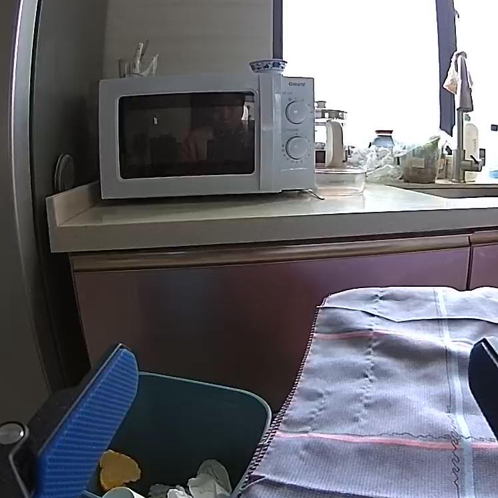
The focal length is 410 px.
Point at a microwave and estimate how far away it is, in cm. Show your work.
Position in the image: (207, 132)
Opposite edges: (205, 74), (209, 194)
Apparent size = √((209 - 205)² + (194 - 74)²) = 120 px
Actual size ≈ 23.8 cm
Distance from the camera = focal length × actual size / apparent size = 410 × 23.8 / 120 = 81.3 cm
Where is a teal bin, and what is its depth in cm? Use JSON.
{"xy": [178, 424], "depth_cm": 40.2}
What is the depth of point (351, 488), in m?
0.202
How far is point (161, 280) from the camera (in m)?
0.610
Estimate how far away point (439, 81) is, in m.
1.421
